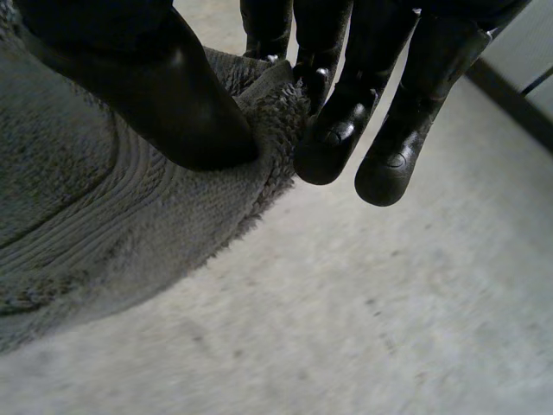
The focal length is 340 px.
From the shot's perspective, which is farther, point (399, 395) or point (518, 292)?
point (518, 292)

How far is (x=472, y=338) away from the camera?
692 millimetres

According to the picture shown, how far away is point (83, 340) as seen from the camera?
0.45 metres

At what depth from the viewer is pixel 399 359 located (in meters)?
0.60

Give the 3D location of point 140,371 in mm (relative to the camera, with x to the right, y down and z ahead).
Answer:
(-180, 226, 458)

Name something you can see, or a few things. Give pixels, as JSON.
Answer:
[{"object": "towel", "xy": [87, 208]}]

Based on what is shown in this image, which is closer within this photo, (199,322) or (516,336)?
(199,322)

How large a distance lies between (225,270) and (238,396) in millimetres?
188

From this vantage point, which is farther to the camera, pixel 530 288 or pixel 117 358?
pixel 530 288

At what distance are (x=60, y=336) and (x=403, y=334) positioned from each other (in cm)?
56.3

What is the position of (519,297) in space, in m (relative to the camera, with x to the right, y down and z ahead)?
(0.586, 0.222, 0.802)

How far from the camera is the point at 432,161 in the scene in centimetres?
94.5

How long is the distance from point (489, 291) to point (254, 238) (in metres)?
0.57

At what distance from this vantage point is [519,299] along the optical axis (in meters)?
0.80

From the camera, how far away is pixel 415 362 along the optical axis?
61.3 centimetres

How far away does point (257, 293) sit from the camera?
0.56 m

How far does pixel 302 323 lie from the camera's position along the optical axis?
0.57 meters

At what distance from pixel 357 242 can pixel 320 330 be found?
20.8 centimetres
